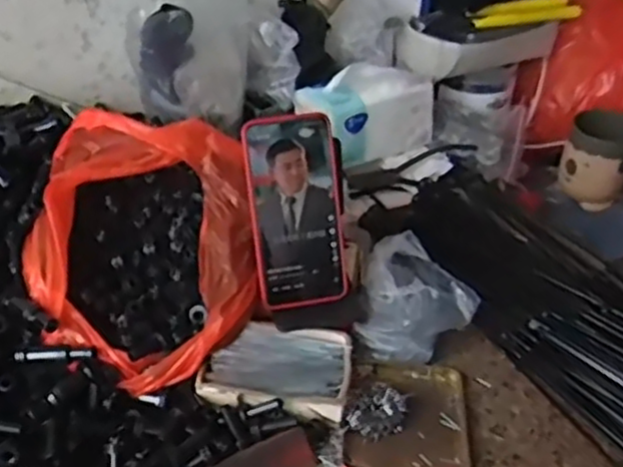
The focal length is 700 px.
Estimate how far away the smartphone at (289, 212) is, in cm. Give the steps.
Edges: (285, 114), (310, 306)
Real span parallel to the image plane: about 16.7 cm
Span in the image = sqrt((310 - 285)^2 + (306 - 114)^2) = 194 px
Depth = focal length * real span / span in the image = 700 * 16.7 / 194 = 60.3 cm
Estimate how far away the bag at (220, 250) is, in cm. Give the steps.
Edges: (135, 119), (135, 395)
Real span parallel to the image plane: about 24.8 cm
Span in the image = 395 - 119 = 276 px
Depth = focal length * real span / span in the image = 700 * 24.8 / 276 = 62.9 cm
